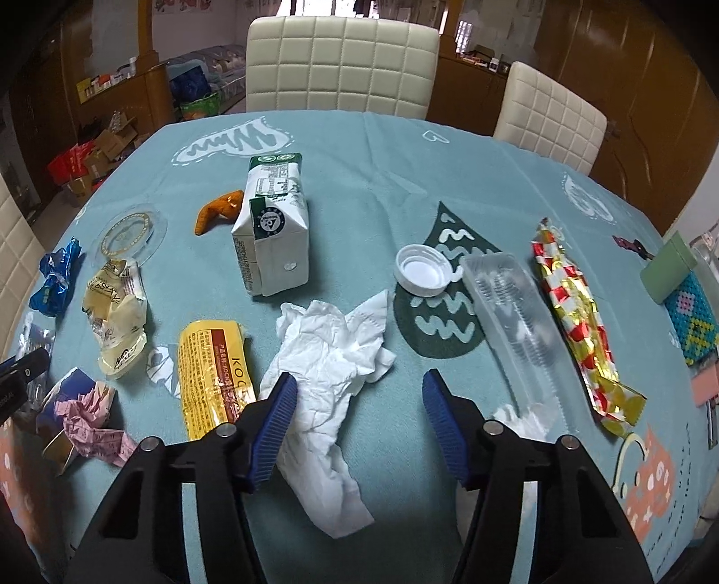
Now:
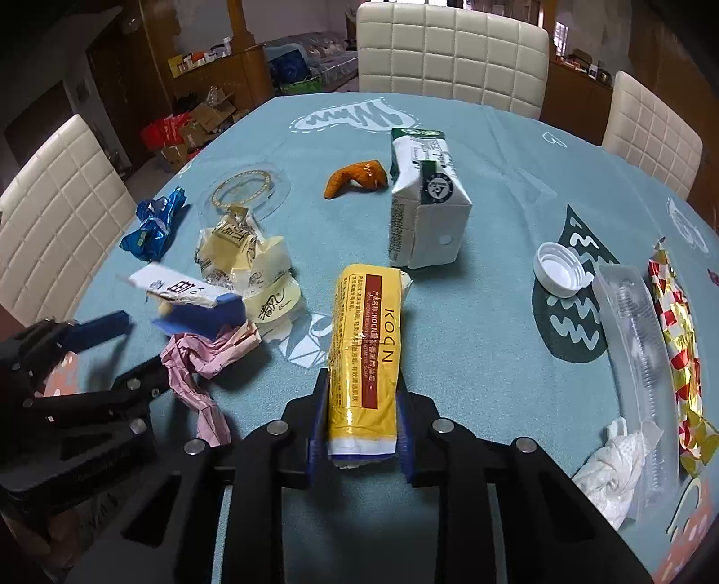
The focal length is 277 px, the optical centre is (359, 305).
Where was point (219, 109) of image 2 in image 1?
[121, 135]
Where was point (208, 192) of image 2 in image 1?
[98, 240]
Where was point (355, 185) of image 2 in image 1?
[222, 218]
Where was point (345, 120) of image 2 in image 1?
[223, 147]
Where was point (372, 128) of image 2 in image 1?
[246, 153]
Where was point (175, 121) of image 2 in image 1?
[80, 150]
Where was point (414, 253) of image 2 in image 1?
[263, 283]
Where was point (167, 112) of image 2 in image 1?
[73, 141]
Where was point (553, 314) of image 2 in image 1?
[418, 315]
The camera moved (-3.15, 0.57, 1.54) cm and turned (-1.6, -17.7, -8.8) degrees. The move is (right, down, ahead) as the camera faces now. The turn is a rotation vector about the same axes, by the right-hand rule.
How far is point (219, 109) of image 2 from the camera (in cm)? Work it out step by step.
Match in image 1: (121, 135)
Lens distortion: too large to triangulate
Depth by eye ≈ 148.6 cm
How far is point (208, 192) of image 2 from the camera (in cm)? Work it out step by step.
Match in image 1: (98, 240)
Lens distortion: too large to triangulate
Depth by eye ≈ 23.1 cm
